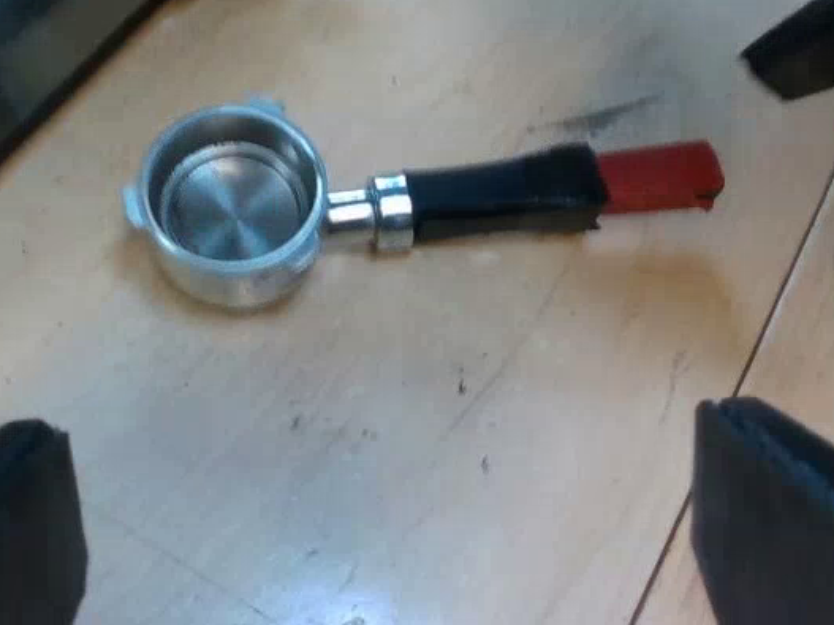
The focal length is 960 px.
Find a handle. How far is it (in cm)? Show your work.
Location: (549, 190)
Endpoints: (412, 210), (603, 183)
Span in pixels = √((603 − 412)² + (210 − 183)²) = 193 px
Physical span ≈ 7.0 cm
Distance = focal length × physical span ÷ span in pixels = 960 × 7.0 ÷ 193 = 34.8 cm
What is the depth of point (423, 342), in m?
0.329
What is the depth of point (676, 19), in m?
0.421
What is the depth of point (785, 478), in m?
0.099
